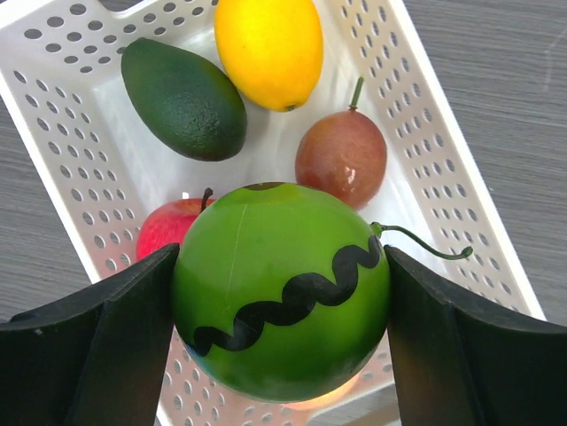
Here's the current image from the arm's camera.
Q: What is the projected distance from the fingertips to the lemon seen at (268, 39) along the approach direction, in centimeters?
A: ~11.8 centimeters.
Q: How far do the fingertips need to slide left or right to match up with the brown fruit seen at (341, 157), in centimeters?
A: 3.5 centimeters right.
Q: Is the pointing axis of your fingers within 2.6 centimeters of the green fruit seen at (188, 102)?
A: Nope.
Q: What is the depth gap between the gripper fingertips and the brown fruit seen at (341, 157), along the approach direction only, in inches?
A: ~2.8 inches.
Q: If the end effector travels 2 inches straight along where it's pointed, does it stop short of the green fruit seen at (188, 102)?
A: Yep.
